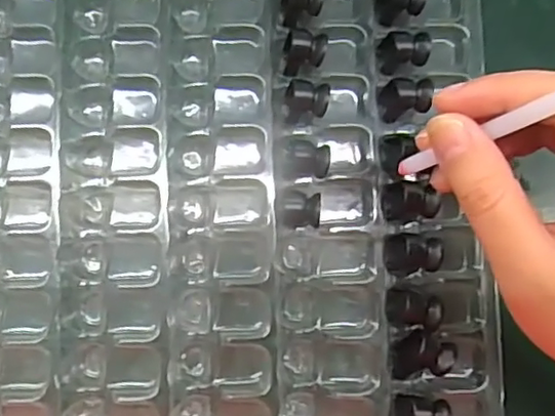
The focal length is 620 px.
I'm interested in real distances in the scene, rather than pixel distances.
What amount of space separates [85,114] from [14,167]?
43mm

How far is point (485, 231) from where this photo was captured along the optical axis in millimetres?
209

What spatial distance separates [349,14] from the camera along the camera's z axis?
0.305m

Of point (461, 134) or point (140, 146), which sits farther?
point (140, 146)

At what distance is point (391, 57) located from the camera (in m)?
0.309

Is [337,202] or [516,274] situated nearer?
[516,274]

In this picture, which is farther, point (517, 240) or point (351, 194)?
point (351, 194)

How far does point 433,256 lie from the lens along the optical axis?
286mm

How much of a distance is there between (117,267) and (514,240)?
0.571 ft

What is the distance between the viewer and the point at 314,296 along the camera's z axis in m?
0.309

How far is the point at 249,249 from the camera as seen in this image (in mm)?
289

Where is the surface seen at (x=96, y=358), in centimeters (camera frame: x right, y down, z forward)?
(-8.7, 7.2, 29.9)

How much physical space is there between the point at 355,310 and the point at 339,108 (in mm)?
98

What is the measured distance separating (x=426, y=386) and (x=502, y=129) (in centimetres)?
13.6

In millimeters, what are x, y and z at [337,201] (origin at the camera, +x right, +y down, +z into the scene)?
(28, -3, 299)

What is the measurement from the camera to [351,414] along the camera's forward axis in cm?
30.3

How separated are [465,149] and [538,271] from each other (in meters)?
0.045

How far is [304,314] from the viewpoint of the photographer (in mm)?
307

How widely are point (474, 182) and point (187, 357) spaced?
16.6cm

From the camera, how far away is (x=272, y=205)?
0.283m

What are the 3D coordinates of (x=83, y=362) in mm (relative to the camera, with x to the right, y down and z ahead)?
(-93, 74, 297)
